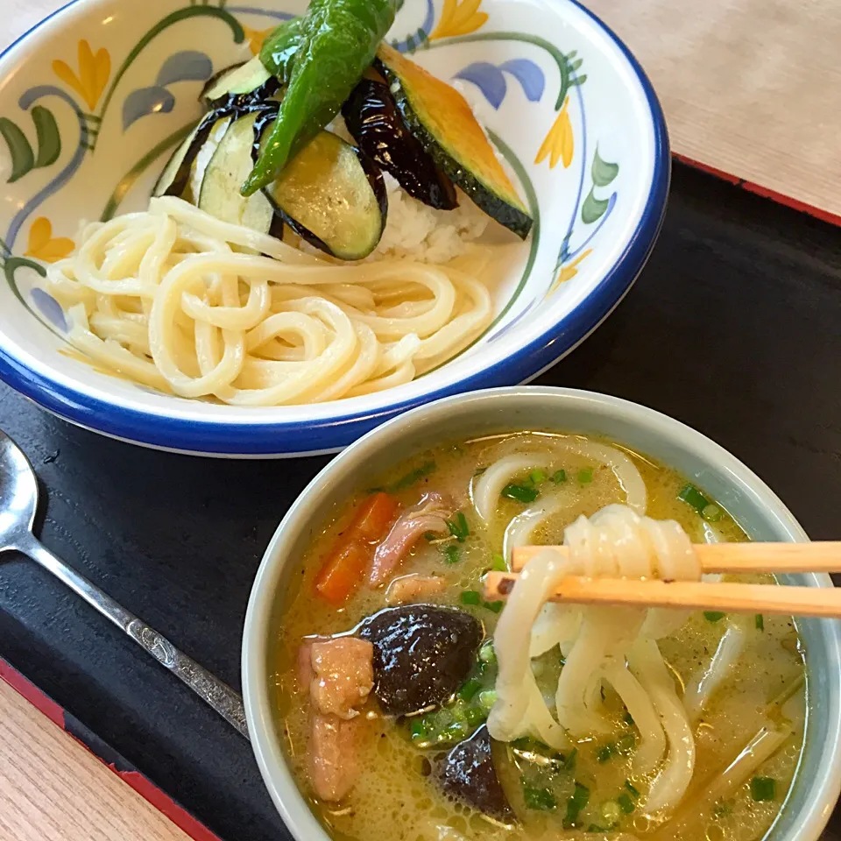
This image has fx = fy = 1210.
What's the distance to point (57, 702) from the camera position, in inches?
13.5 in

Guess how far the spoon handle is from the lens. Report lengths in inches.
13.6 in

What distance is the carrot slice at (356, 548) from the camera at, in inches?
11.9 in

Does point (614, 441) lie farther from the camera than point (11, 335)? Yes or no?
no

